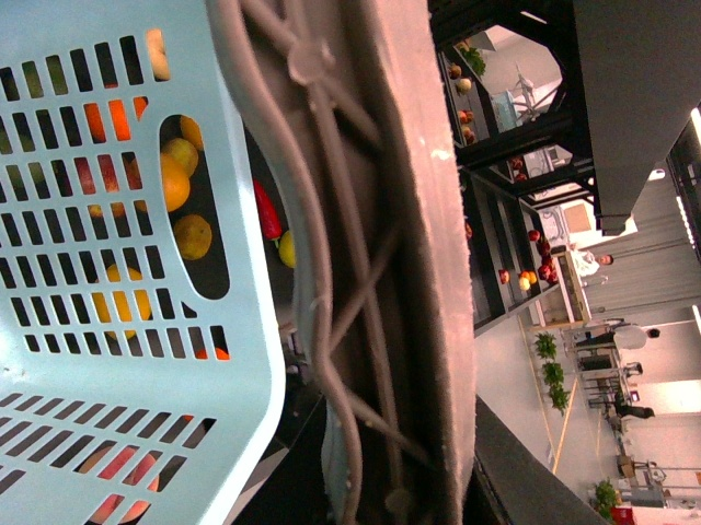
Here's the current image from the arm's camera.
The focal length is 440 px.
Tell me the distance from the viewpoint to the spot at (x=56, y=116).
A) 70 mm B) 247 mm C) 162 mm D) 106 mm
B) 247 mm
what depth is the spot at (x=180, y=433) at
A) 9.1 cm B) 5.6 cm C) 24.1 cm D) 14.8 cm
C) 24.1 cm
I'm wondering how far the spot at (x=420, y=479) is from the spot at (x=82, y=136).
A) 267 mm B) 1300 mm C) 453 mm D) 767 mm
A) 267 mm
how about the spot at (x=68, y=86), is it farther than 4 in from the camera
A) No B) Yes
B) Yes
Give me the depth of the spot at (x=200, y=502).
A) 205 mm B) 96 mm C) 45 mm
A) 205 mm
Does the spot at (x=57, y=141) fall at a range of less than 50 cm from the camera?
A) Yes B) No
A) Yes
